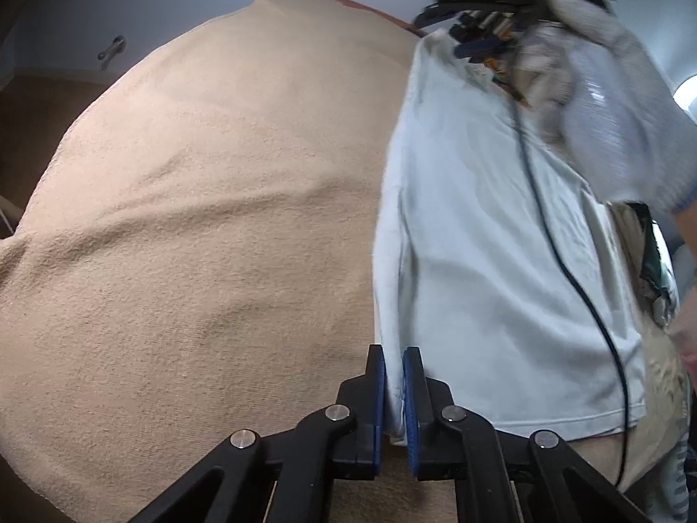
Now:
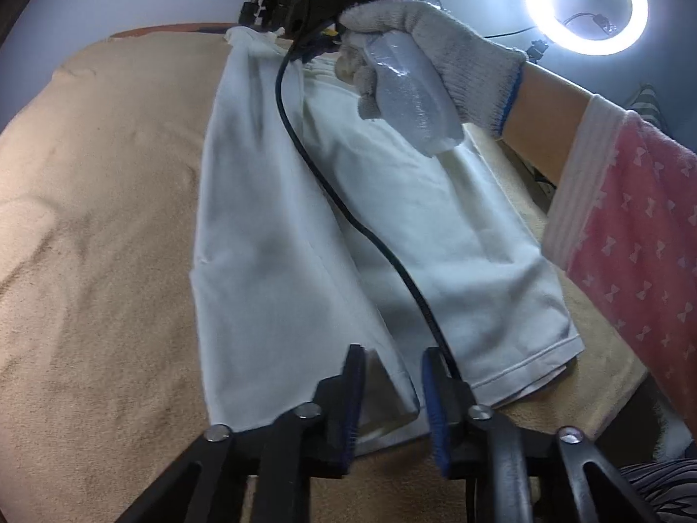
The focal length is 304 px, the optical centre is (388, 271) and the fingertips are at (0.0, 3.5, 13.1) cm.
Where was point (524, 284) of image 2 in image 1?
[629, 358]
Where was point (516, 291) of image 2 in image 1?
[623, 362]
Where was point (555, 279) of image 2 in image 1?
[642, 359]
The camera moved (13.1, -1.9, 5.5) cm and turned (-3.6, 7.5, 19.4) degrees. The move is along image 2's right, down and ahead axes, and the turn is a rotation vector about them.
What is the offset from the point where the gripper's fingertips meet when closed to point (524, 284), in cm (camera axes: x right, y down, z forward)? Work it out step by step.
Same point in image 1: (629, 358)
Lens distortion: too large to triangulate
Depth by eye ≈ 21.3 cm
Right of the camera ≈ 10.3 cm
Down from the camera ≈ 1.0 cm
Offset = (right, down, depth) - fingertips = (10.3, 1.0, 21.3) - (0.0, 3.5, 13.1) = (10.3, -2.5, 8.2) cm
Between the fingers? no
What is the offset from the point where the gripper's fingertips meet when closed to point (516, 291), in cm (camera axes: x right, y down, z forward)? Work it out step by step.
Same point in image 1: (623, 362)
Lens distortion: too large to triangulate
Depth by eye ≈ 20.7 cm
Right of the camera ≈ 9.4 cm
Down from the camera ≈ 1.4 cm
Offset = (right, down, depth) - fingertips = (9.4, 1.4, 20.7) - (0.0, 3.5, 13.1) = (9.4, -2.1, 7.6) cm
Between the fingers? no
